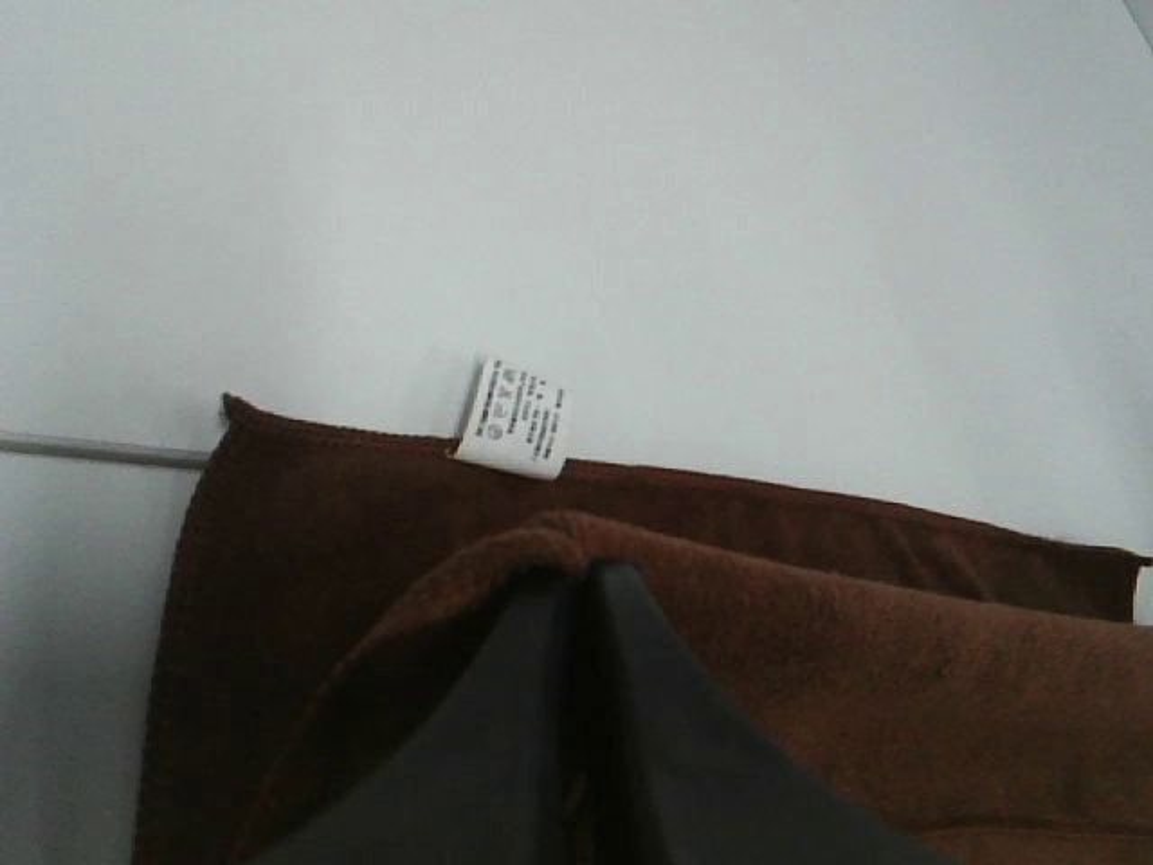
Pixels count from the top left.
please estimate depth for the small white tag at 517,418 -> 8.4 in
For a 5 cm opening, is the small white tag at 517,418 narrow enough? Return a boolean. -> true
